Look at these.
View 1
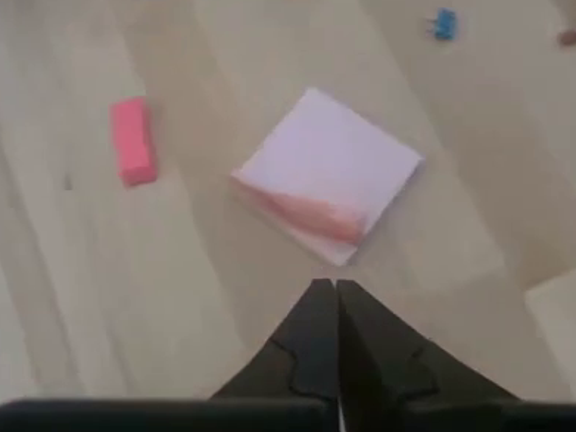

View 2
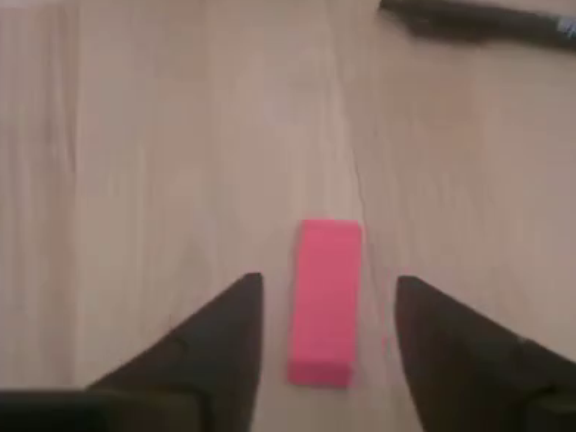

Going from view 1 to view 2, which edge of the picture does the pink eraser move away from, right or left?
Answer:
left
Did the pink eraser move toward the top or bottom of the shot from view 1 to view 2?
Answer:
bottom
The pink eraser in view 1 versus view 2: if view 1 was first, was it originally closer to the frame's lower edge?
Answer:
no
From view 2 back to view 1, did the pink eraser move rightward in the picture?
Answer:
no
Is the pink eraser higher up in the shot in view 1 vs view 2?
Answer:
yes
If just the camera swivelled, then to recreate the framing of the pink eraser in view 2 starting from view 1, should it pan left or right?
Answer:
left
